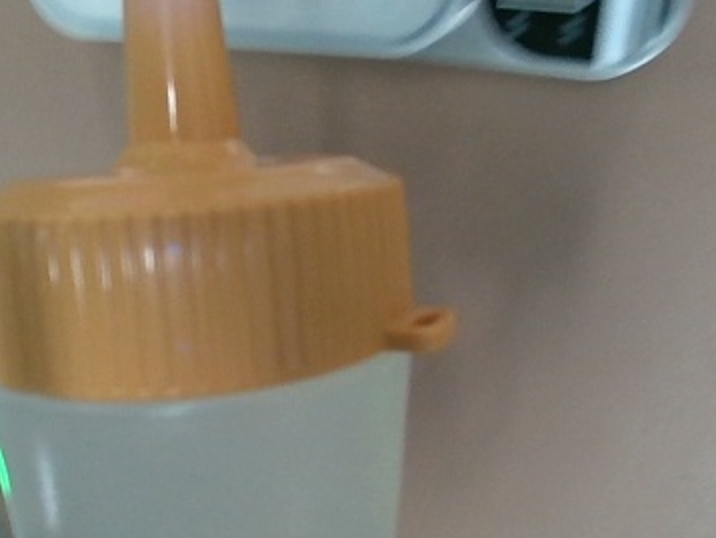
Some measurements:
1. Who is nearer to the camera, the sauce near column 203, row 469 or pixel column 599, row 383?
The sauce near column 203, row 469
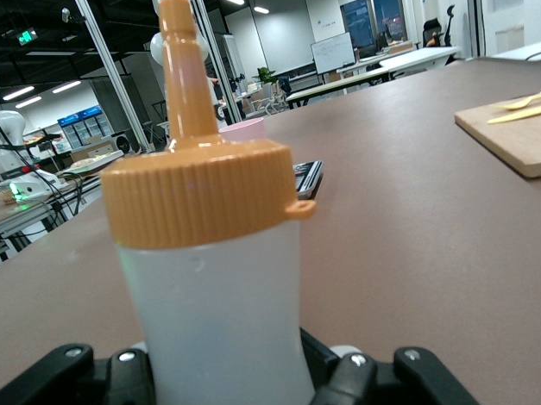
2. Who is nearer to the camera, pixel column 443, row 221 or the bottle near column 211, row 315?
The bottle near column 211, row 315
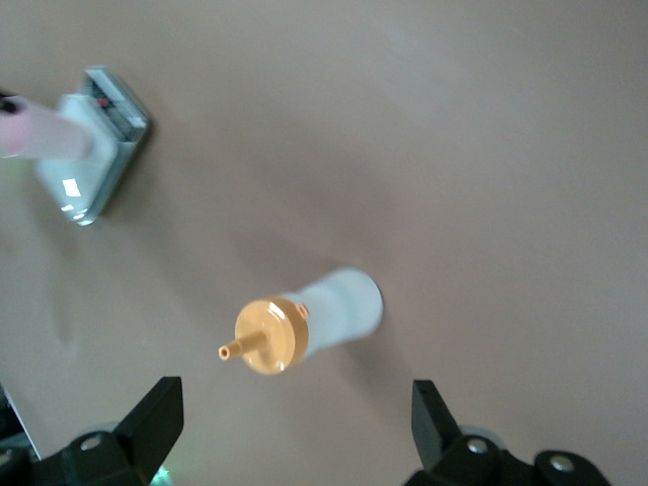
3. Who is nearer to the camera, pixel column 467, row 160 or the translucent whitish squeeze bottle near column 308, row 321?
The translucent whitish squeeze bottle near column 308, row 321
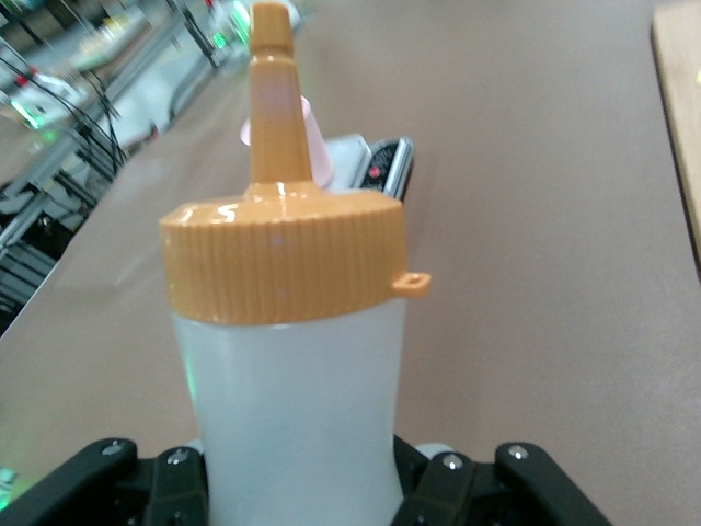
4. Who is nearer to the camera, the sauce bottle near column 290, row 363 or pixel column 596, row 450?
The sauce bottle near column 290, row 363
